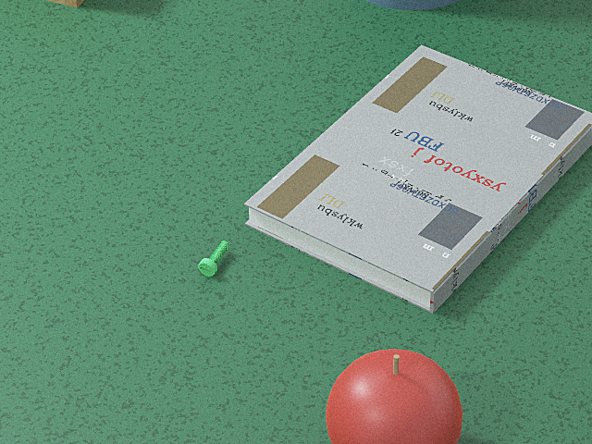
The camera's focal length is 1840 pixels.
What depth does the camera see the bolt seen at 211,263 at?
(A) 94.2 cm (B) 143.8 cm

A

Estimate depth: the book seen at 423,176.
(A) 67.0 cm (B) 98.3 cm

B

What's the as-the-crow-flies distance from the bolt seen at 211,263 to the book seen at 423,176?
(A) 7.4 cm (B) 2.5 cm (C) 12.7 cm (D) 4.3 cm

C

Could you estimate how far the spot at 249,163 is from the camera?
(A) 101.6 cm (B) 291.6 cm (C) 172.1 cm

A

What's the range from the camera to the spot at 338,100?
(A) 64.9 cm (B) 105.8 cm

B

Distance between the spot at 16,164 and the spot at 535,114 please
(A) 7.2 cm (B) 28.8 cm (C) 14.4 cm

B

